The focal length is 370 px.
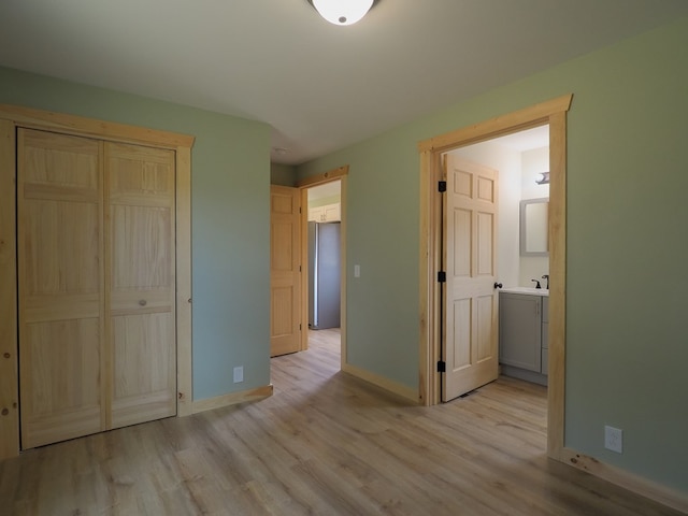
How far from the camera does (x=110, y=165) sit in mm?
2570

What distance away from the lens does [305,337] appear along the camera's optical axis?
15.7 feet

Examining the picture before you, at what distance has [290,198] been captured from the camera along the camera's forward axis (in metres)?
4.59

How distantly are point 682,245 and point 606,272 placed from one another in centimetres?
34

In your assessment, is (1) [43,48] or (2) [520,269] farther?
(2) [520,269]

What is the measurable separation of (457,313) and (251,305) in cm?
179

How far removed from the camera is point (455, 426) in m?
2.70

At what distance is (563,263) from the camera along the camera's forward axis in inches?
86.1

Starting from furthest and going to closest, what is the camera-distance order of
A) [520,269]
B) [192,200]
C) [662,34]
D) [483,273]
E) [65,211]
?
[520,269] > [483,273] > [192,200] > [65,211] > [662,34]

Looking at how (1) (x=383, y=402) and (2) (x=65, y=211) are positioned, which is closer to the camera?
(2) (x=65, y=211)

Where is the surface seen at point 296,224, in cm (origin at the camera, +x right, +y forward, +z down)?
(-61, 463, -43)

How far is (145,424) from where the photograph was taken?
2.70 metres

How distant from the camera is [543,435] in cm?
254

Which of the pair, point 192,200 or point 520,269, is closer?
point 192,200

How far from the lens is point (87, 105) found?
98.0 inches

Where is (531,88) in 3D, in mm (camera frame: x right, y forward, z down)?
(1204, 2348, -1087)

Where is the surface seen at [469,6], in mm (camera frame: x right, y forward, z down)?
(574, 1677, -1151)

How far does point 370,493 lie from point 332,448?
0.50 meters

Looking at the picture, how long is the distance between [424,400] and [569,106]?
235 centimetres

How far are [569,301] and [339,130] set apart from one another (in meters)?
2.32

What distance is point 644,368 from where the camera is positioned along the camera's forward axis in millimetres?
1904

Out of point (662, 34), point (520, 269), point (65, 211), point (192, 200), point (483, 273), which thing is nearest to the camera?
point (662, 34)

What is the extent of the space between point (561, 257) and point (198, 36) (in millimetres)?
2380
